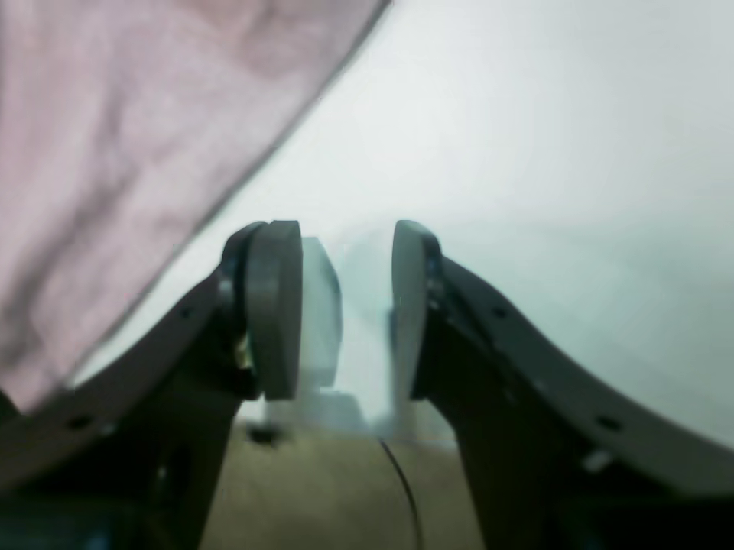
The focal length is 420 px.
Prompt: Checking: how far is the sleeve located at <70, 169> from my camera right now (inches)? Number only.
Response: 5.6

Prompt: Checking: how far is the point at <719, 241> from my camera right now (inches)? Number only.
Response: 4.4

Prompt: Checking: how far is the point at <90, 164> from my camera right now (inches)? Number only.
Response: 5.5

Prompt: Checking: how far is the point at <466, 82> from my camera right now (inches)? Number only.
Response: 4.6

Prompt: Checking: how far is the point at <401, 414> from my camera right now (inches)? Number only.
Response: 5.4

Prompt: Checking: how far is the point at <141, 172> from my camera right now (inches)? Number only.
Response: 5.4

